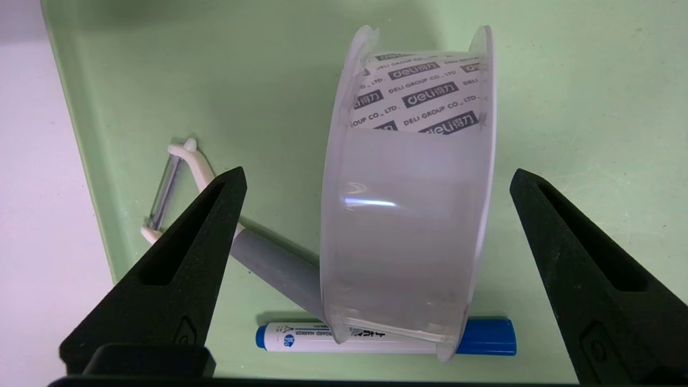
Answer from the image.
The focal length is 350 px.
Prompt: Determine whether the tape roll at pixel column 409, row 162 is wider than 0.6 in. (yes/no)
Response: Yes

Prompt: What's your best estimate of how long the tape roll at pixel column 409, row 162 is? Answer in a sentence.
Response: Measured end to end, the tape roll at pixel column 409, row 162 is approximately 3.0 in.

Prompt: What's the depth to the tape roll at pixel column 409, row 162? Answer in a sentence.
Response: The tape roll at pixel column 409, row 162 sits 2.9 in from the camera.

